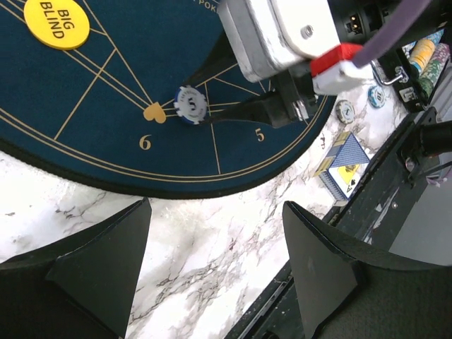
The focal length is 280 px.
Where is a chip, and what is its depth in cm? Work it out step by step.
Pixel: (191, 105)
Edges: (175, 98), (205, 113)
Apparent size = √((205 − 175)² + (113 − 98)²) = 34 px
Physical size ≈ 3.5 cm
Distance from the camera = focal length × physical size / apparent size = 280 × 3.5 / 34 = 28.8 cm
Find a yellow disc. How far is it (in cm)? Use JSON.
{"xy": [58, 22], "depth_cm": 24.7}
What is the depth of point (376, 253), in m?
0.079
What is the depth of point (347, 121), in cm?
45.2
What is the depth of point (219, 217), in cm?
32.5
